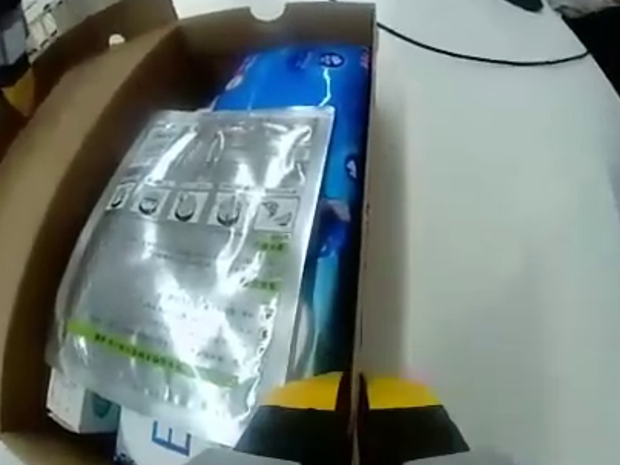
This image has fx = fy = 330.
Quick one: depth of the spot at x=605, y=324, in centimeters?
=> 13.8 cm
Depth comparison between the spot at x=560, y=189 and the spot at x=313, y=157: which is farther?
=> the spot at x=560, y=189
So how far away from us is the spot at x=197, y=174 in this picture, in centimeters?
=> 15.1 cm
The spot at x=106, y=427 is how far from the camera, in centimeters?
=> 9.9 cm
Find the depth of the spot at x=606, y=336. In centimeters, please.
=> 13.4 cm
